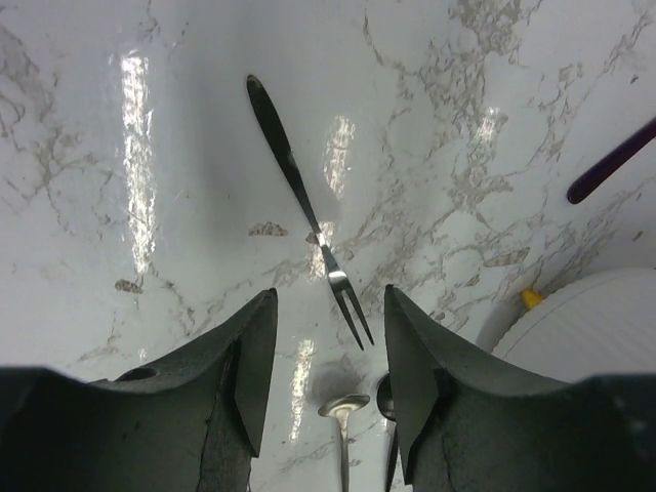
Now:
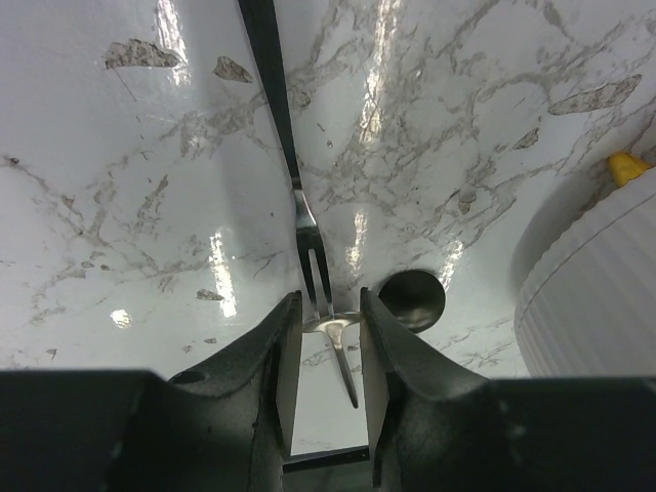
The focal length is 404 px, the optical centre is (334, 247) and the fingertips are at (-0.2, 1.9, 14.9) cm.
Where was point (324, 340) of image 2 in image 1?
[331, 430]
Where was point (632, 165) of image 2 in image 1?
[534, 297]
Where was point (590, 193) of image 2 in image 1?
[513, 314]
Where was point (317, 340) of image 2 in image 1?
[325, 430]
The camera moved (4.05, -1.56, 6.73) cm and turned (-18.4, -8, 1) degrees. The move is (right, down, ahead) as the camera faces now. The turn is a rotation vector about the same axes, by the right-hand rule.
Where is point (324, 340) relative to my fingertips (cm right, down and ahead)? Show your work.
Same point in image 1: (331, 430)
Lens distortion: small
Without the rotation = (331, 430) rotated by (18.4, 8, -1) degrees = (388, 290)
Parallax in x = 388 - 324 = 64 px
Pixels from centre = 388 - 334 = 54 px
Depth = (focal length * move right - pixels from centre * move ahead) / parallax = (404 * 4.05 - 54 * 6.73) / 64 = (1636.2 - 363.42) / 64 = 1272.78 / 64 = 19.9 cm
Right of the camera = (x - centre x) * depth / focal length = (324 - 334) * 19.9 / 404 = -0.5 cm
Down from the camera = (y - centre y) * depth / focal length = (340 - 247) * 19.9 / 404 = 4.6 cm
Offset = (right, down, depth) - fingertips = (-0.5, 4.6, 19.9) - (-0.2, 1.9, 14.9) = (-0.3, 2.7, 5.0) cm
Between the fingers? no
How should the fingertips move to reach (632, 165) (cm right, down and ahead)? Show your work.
Same point in image 1: (534, 297)
Lens distortion: small
Without the rotation = (534, 297) rotated by (18.4, 8, -1) degrees = (614, 160)
Parallax in x = 614 - 632 = -18 px
Pixels from centre = 614 - 334 = 280 px
Depth = (focal length * move right - pixels from centre * move ahead) / parallax = (404 * 4.05 - 280 * 6.73) / (-18) = (1636.2 - 1884.4) / (-18) = -248.2 / (-18) = 13.8 cm
Right of the camera ~ 10.4 cm
Down from the camera ~ -2.8 cm
Offset = (right, down, depth) - fingertips = (10.4, -2.8, 13.8) - (-0.2, 1.9, 14.9) = (10.6, -4.7, -1.1) cm
Between the fingers? no
